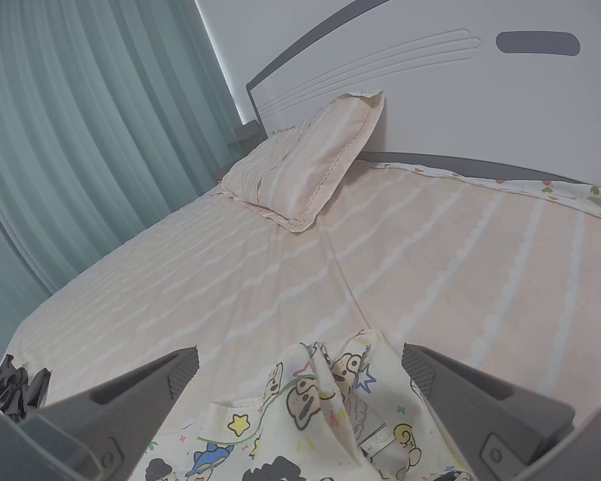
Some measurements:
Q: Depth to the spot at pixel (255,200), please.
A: 59.3 centimeters
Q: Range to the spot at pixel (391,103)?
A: 48.4 centimeters
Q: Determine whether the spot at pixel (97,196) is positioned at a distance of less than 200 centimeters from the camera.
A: yep
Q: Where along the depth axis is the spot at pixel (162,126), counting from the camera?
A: 114.3 centimeters
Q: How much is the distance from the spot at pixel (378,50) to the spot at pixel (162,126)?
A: 131.2 centimeters
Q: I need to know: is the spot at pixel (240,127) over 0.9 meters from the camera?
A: yep
